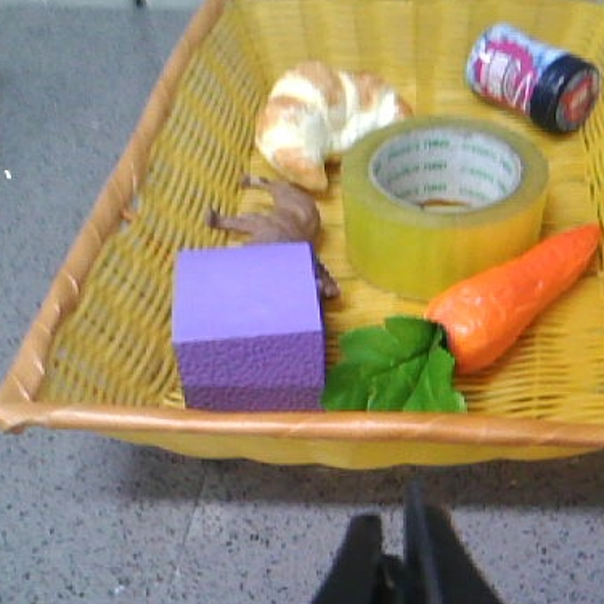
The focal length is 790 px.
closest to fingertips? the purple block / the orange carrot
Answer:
the purple block
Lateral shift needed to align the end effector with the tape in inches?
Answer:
right by 1.2 in
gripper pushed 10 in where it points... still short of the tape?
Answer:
yes
